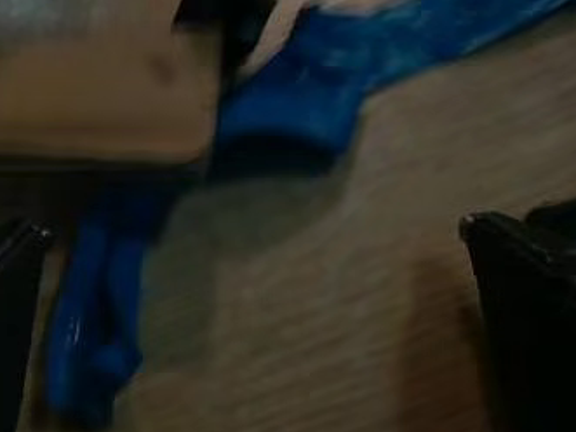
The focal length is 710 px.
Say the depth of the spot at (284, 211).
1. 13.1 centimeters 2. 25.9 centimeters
1. 13.1 centimeters
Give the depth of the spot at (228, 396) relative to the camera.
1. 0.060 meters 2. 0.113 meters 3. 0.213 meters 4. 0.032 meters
2. 0.113 meters
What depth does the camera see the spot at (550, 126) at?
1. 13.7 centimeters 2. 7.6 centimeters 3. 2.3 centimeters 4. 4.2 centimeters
1. 13.7 centimeters
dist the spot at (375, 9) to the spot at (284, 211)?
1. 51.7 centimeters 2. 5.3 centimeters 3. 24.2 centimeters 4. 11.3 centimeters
2. 5.3 centimeters
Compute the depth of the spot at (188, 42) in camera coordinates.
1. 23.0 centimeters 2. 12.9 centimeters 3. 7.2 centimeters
2. 12.9 centimeters
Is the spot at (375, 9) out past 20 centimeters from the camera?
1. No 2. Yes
1. No
